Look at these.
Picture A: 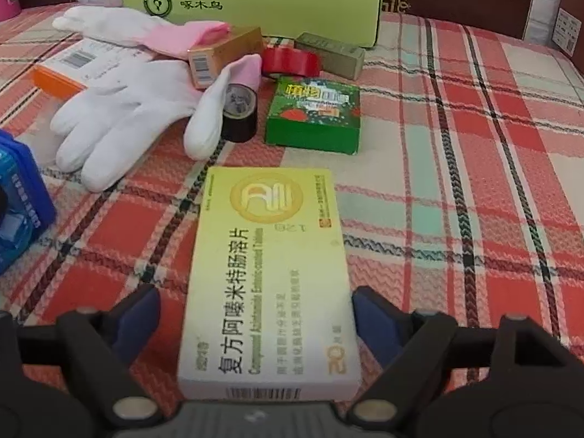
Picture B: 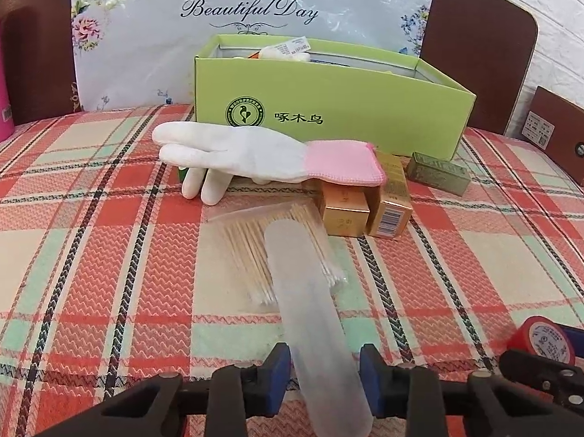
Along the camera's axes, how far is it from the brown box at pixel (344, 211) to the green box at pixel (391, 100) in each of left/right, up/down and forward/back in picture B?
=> right 5.0 centimeters / up 12.4 centimeters / forward 7.4 centimeters
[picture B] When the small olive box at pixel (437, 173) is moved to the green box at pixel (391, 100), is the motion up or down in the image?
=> up
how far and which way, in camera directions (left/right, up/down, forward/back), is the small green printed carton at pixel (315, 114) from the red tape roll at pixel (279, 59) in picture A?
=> right 2.1 centimeters / down 4.9 centimeters / back 3.7 centimeters
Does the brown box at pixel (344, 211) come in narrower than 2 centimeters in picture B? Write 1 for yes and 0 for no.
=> 0
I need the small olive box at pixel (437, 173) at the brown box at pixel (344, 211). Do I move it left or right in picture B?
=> left
